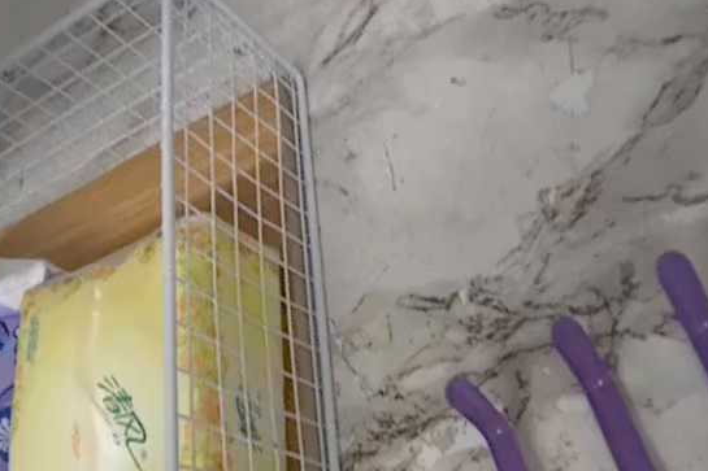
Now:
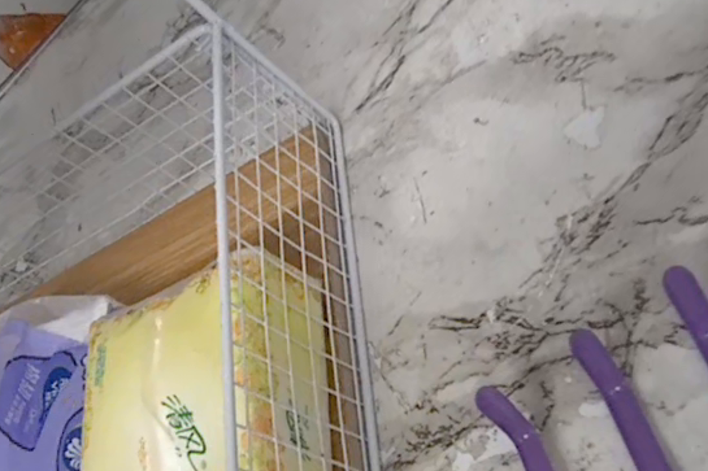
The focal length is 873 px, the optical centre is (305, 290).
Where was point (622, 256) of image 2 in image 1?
[609, 236]
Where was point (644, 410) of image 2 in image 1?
[629, 408]
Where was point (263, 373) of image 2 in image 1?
[210, 355]
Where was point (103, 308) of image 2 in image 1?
[39, 274]
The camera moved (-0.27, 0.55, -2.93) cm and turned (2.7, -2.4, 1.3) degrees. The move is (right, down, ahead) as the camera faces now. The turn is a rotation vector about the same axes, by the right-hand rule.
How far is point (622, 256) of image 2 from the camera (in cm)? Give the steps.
Match in image 1: (609, 236)
Lens distortion: small
With the camera's turn undone = (609, 236) rotated by (-2.7, 2.4, -1.3) degrees = (649, 269)
Parallax in x = 649 − 622 = 27 px
Pixels from centre = 649 − 305 = 344 px
Depth = (focal length × move right − pixels from centre × move ahead) ÷ parallax = (873 × (-0.27) − 344 × (-2.93)) ÷ 27 = (-235.71 − (-1007.92)) ÷ 27 = 772.21 ÷ 27 = 28.6 cm
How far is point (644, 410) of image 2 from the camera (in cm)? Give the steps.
Match in image 1: (629, 408)
Lens distortion: small, but non-square pixels can throw off triangulation
Estimated depth ≈ 26.7 cm
